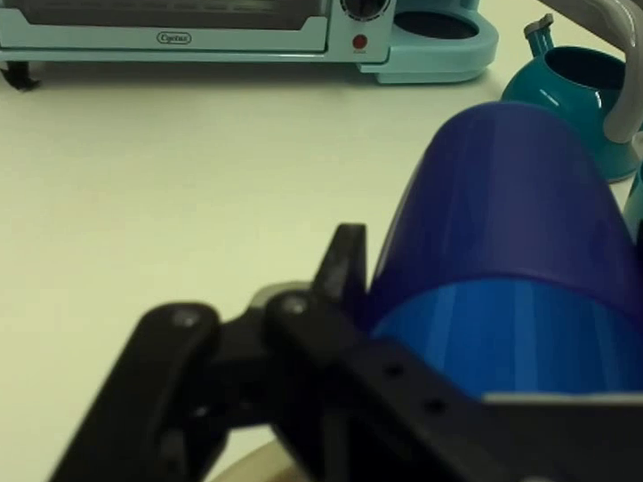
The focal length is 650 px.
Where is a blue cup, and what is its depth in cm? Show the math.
Location: (510, 195)
Endpoints: (382, 249), (632, 247)
Apparent size = sqrt((632 - 382)^2 + (249 - 247)^2) = 250 px
Physical size ≈ 5.7 cm
Distance = focal length * physical size / apparent size = 650 * 5.7 / 250 = 14.8 cm
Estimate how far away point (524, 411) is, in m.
0.09
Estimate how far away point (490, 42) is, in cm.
59.5
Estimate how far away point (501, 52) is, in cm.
67.7
